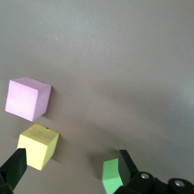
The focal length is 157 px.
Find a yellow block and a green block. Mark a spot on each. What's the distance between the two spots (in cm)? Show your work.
Yellow block: at (38, 145), depth: about 29.9 cm
Green block: at (110, 181), depth: about 28.2 cm
Offset in the image plane: about 14.9 cm
Depth offset = 29.9 - 28.2 = 1.7 cm
Distance = sqrt(offset in the image plane^2 + depth offset^2) = sqrt(14.9^2 + 1.7^2) = 15.0 cm
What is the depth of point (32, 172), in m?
0.392
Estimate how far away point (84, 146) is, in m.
0.347
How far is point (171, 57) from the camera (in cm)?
27.5
